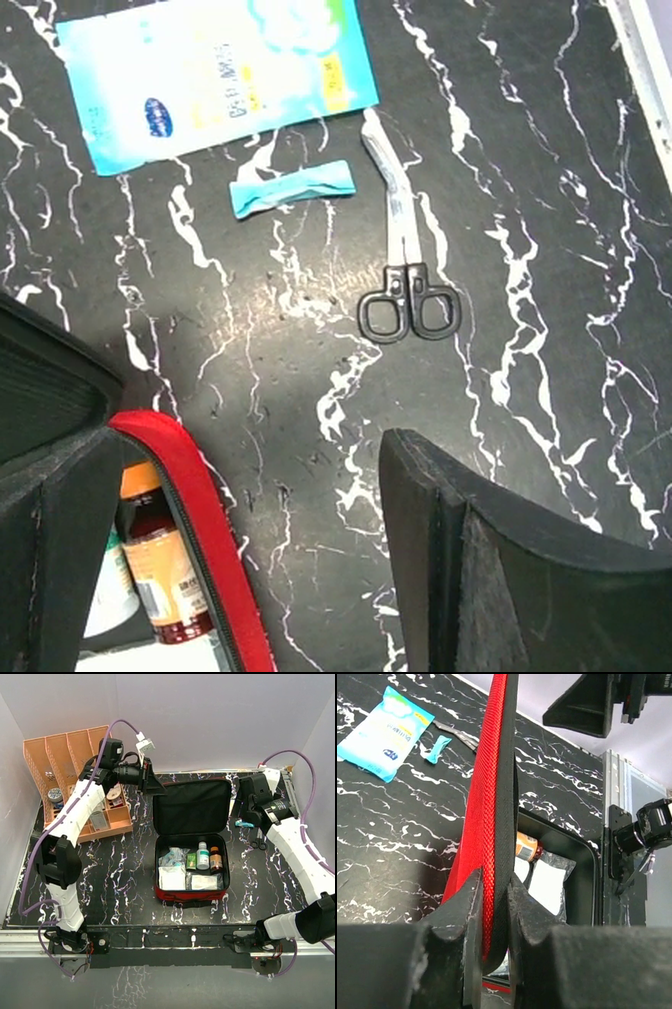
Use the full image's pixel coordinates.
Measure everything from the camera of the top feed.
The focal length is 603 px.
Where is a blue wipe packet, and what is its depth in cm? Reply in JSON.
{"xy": [219, 77], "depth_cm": 35.3}
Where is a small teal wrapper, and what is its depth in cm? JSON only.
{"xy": [292, 187], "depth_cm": 36.1}
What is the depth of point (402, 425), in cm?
37.3
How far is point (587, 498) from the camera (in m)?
0.374
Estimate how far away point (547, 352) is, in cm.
37.1
